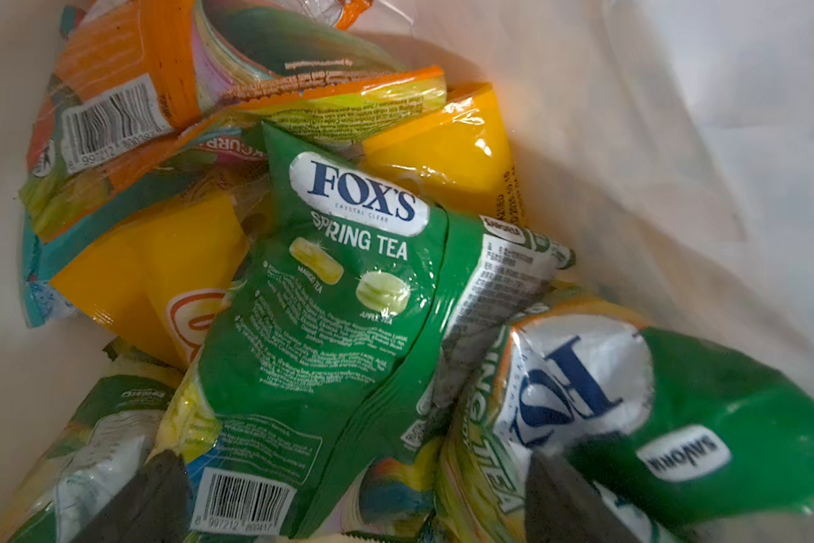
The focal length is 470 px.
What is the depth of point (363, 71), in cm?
13.4
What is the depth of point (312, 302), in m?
0.144
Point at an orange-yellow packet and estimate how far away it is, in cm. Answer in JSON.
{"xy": [447, 155], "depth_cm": 17.1}
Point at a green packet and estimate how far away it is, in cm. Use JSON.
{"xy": [377, 291], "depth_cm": 14.1}
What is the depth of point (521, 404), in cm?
14.4
